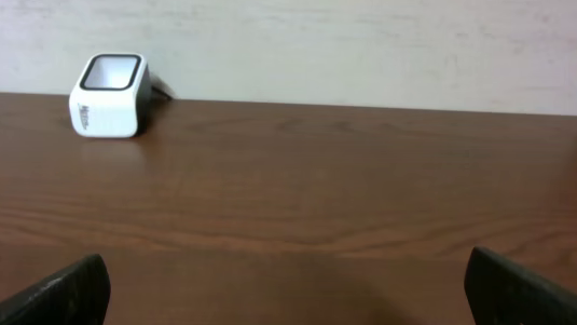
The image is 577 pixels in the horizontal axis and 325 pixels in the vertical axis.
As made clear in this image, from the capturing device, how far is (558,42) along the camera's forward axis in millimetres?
560

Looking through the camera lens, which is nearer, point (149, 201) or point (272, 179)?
point (149, 201)

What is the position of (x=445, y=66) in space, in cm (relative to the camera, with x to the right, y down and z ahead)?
(26.0, -15.9, 58.0)

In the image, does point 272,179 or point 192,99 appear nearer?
point 272,179

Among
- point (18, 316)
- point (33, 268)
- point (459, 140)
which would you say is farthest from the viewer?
point (459, 140)

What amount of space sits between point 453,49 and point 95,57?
0.556 metres

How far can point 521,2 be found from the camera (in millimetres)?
530

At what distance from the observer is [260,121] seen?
0.547 m

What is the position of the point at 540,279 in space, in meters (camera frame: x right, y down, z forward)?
(0.053, 0.025, 0.075)

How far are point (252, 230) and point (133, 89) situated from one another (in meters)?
0.274

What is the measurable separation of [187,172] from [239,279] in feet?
0.577

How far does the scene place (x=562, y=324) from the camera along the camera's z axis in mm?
65

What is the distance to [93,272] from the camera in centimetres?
8.5

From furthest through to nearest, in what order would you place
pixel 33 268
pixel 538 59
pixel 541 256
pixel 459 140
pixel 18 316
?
pixel 538 59 > pixel 459 140 > pixel 541 256 > pixel 33 268 > pixel 18 316

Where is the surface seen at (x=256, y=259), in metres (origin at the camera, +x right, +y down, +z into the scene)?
(-0.029, 0.086, 0.312)

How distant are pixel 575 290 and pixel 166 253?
1.157 feet

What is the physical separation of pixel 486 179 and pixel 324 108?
27.1 cm

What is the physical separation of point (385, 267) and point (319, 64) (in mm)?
369

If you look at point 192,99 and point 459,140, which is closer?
point 459,140

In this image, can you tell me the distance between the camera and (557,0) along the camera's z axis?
529 millimetres

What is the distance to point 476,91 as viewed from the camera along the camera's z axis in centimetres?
60.2

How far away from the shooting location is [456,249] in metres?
0.332

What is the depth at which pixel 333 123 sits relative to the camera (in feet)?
1.804
